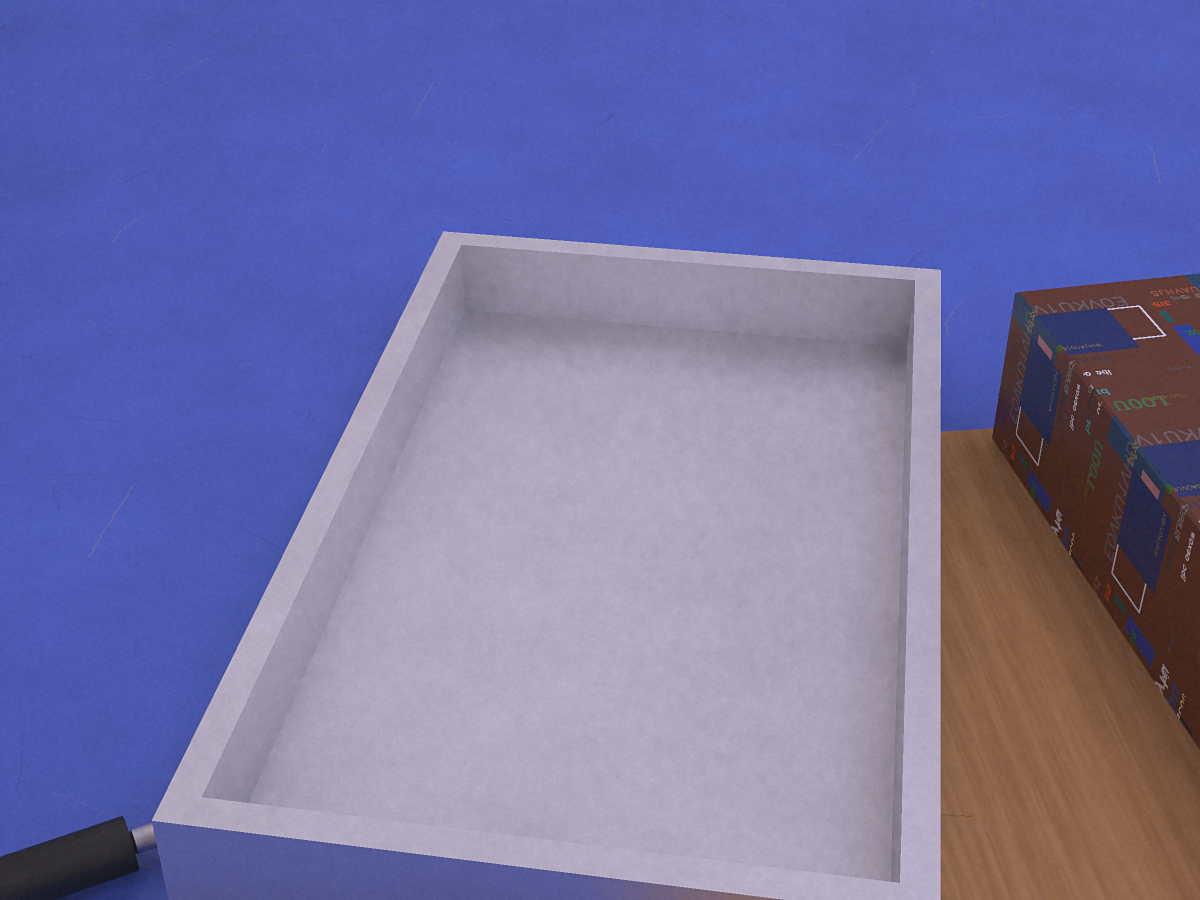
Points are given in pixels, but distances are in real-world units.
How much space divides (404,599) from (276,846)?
0.347ft

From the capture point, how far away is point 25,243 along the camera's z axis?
2.011 ft

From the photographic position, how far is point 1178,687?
41.4cm

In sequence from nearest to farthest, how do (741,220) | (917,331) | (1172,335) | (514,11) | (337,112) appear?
(1172,335) < (917,331) < (741,220) < (337,112) < (514,11)

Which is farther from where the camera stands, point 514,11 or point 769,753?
point 514,11

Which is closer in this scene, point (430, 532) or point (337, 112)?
point (430, 532)

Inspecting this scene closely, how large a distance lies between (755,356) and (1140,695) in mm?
172

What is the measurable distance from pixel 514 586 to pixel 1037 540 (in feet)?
0.47

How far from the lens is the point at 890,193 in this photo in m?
0.65

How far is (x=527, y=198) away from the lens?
0.64m

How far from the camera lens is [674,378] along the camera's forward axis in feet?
1.75

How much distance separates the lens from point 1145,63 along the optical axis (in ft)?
2.44

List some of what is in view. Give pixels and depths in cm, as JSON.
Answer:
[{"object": "plug", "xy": [74, 861], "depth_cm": 36.8}]

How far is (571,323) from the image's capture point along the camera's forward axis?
1.840ft

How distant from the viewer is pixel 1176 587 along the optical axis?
16.13 inches

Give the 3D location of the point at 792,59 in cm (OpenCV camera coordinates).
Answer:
(8.3, -16.8, 74.8)

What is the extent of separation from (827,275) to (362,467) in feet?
0.54

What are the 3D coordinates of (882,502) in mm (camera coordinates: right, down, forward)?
(78, 15, 482)
